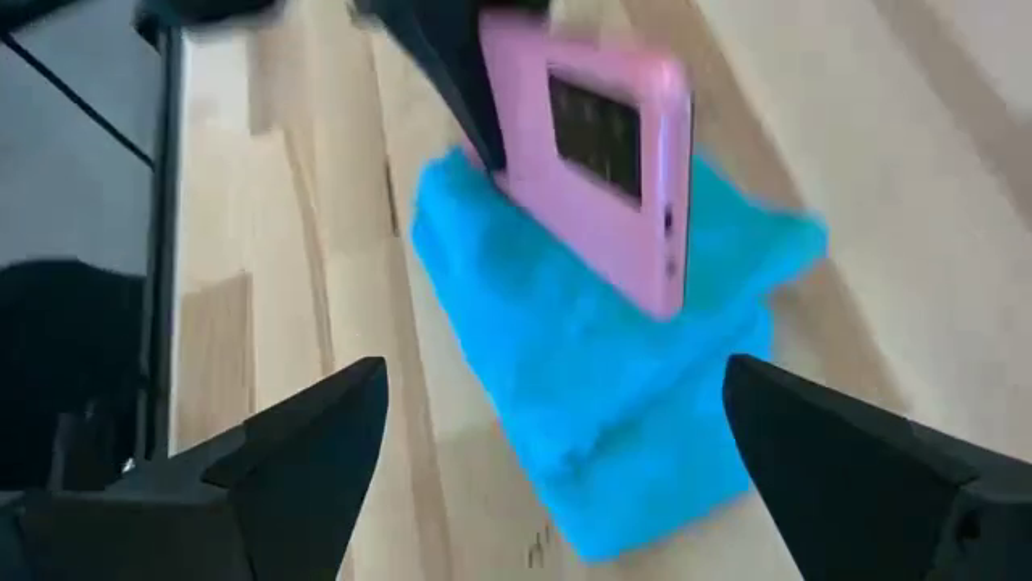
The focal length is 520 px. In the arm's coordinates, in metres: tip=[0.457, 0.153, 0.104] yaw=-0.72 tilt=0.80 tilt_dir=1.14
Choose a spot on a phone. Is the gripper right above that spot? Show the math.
Phone: pixel (592, 99)
Spot straight below the gripper: (618, 439)
Offset right in the picture: about 0.012 m (as if seen from straight overhead; perspective puts the point's pixel left of the landing spot)
Offset up in the picture: about 0.049 m
Picture right, in the arm's axes = (cos(yaw), sin(yaw)) = (cos(-0.72), sin(-0.72)) = (0.752, -0.659)
Picture up, in the arm's axes = (-sin(yaw), cos(yaw)) = (0.659, 0.752)
Move = offset right * picture right + offset up * picture up = 0.012 * (0.752, -0.659) + 0.049 * (0.659, 0.752) = (0.041, 0.029) m
Target = tip + move = (0.457, 0.153) + (0.041, 0.029) = (0.498, 0.182) m
Length of the move = sqrt(0.041^2 + 0.029^2) = 0.050 m
Lined up (within 0.02 m)? 0.050 >= 0.02, so no
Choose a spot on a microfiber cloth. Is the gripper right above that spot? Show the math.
Microfiber cloth: pixel (600, 378)
Spot straight below the gripper: (618, 439)
Offset right in the picture: about -0.005 m
Offset up in the picture: about 0.022 m
Picture right, in the arm's axes = (cos(yaw), sin(yaw)) = (cos(-0.72), sin(-0.72)) = (0.752, -0.659)
Picture up, in the arm's axes = (-sin(yaw), cos(yaw)) = (0.659, 0.752)
Move = offset right * picture right + offset up * picture up = -0.005 * (0.752, -0.659) + 0.022 * (0.659, 0.752) = (0.011, 0.020) m
Target = tip + move = (0.457, 0.153) + (0.011, 0.020) = (0.468, 0.173) m
Length of the move = sqrt(0.011^2 + 0.020^2) = 0.023 m
Lined up (within 0.02 m)? 0.023 >= 0.02, so no
